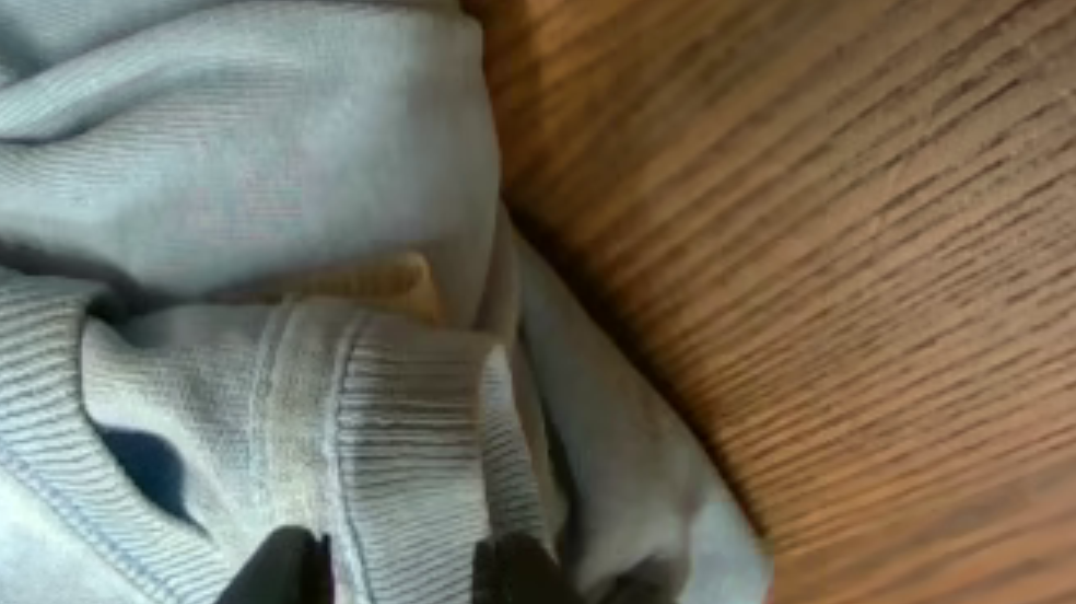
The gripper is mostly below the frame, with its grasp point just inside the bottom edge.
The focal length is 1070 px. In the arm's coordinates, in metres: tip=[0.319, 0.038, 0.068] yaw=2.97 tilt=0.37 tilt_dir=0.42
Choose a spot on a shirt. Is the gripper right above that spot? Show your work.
Shirt: pixel (14, 4)
Spot straight below the gripper: (465, 400)
Offset right in the picture: about -0.067 m
Offset up in the picture: about 0.025 m
Picture right, in the arm's axes = (cos(yaw), sin(yaw)) = (cos(2.97), sin(2.97)) = (-0.985, 0.171)
Picture up, in the arm's axes = (-sin(yaw), cos(yaw)) = (-0.171, -0.985)
Move = offset right * picture right + offset up * picture up = -0.067 * (-0.985, 0.171) + 0.025 * (-0.171, -0.985) = (0.062, -0.036) m
Target = tip + move = (0.319, 0.038) + (0.062, -0.036) = (0.381, 0.002) m
Length of the move = sqrt(0.062^2 + (-0.036)^2) = 0.072 m
Lined up (within 0.02 m)? 0.072 >= 0.02, so no
